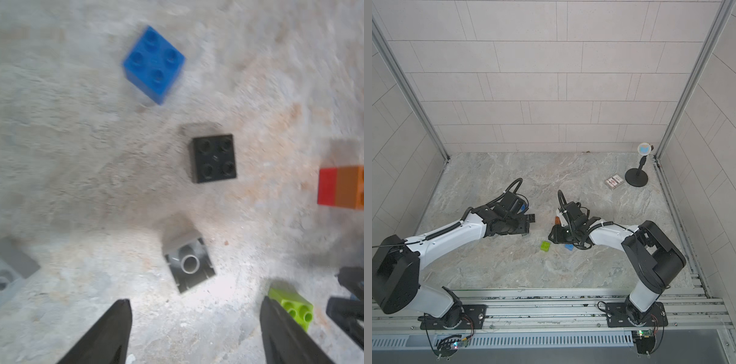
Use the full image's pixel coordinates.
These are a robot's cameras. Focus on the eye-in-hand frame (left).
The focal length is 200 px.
How much farther the red brick at [327, 188] is than the blue brick at [154, 63] from the camera: 24 mm.
Of the spot at [360, 34] and the black brick at [213, 159], the lower depth value goes to the black brick at [213, 159].
Along the camera's viewing axis, the spot at [218, 333] is 164 mm out.
